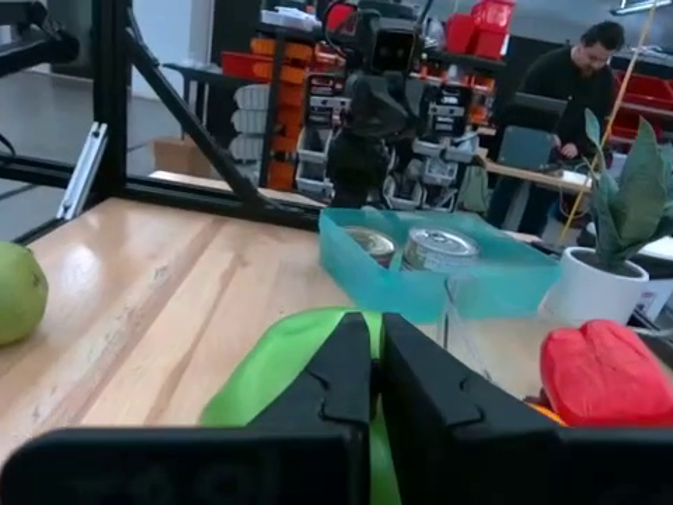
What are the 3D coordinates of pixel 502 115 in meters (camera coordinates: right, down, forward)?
(0.784, -0.646, 2.165)

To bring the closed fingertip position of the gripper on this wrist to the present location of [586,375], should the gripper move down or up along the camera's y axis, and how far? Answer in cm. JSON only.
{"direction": "down", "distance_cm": 5.5}

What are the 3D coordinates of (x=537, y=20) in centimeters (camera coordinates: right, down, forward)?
(197.3, -227.9, 449.2)

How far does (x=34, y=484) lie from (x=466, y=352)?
454 mm

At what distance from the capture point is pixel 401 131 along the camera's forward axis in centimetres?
42.8

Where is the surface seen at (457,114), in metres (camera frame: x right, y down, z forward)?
(0.134, -0.153, 0.506)

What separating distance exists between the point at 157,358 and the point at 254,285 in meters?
0.160

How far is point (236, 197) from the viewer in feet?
2.371

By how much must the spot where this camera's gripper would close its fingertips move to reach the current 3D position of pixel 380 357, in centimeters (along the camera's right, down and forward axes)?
(0.1, 0.1, -1.9)

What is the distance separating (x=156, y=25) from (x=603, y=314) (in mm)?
5080

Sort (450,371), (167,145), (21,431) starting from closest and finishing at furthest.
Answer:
(450,371) → (21,431) → (167,145)

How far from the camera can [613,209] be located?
51.4cm

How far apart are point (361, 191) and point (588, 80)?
2.019 m

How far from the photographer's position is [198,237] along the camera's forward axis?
601mm

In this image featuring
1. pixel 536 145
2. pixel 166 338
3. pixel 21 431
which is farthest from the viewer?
pixel 536 145

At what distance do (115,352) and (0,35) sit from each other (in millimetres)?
646

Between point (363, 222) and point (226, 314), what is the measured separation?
0.250 meters

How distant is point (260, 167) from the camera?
276.1 cm

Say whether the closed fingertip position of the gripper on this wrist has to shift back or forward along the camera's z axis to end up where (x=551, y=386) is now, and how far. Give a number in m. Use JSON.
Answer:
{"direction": "forward", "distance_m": 0.181}

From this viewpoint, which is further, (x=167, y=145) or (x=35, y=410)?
(x=167, y=145)

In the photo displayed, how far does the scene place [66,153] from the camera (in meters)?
3.202

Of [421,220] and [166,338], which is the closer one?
[166,338]

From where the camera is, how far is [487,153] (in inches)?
91.27

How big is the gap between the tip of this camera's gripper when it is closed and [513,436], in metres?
0.068

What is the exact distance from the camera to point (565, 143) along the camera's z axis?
89.16 inches

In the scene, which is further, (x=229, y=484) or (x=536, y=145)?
(x=536, y=145)

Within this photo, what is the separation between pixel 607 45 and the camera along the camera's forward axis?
82.30 inches
